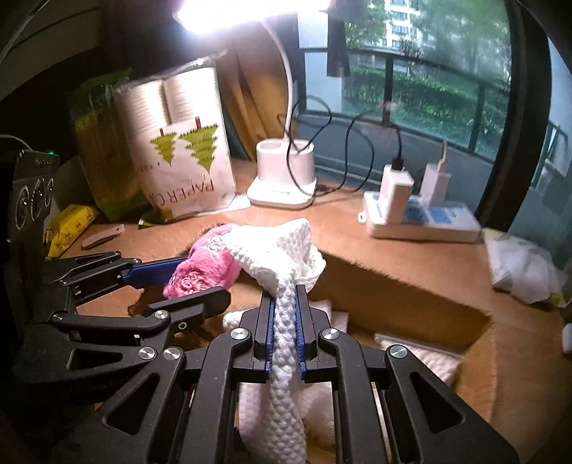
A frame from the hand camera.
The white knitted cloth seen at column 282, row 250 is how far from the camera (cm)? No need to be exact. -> 12 cm
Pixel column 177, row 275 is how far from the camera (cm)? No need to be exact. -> 13 cm
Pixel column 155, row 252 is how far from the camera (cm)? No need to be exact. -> 27 cm
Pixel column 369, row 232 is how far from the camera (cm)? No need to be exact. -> 27 cm
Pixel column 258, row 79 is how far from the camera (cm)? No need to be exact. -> 29 cm
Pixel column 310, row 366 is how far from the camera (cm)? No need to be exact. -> 7 cm
